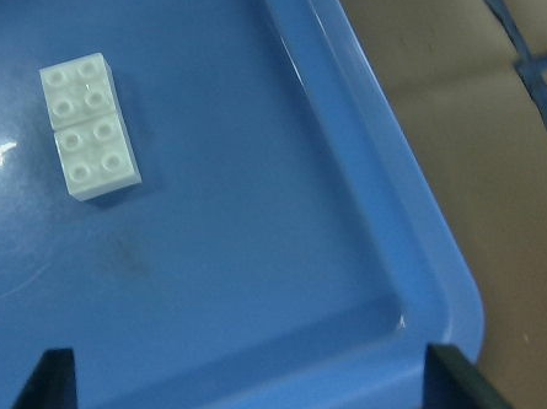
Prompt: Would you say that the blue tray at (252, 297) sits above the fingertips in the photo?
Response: Yes.

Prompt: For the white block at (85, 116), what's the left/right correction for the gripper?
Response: To line the gripper up with the white block at (85, 116), it needs to move 6.8 centimeters to the left.

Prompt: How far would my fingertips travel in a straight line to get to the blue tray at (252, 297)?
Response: Measured from the fingertips, the blue tray at (252, 297) is 10.4 centimeters away.

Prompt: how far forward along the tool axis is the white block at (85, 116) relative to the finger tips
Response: The white block at (85, 116) lies ahead of the gripper tips, along the gripper axis, by 11.8 centimeters.

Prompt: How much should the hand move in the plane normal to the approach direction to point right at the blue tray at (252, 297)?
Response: To line the gripper up with the blue tray at (252, 297) in its own frame, it should move 1.0 centimeters to the right and 2.0 centimeters down.

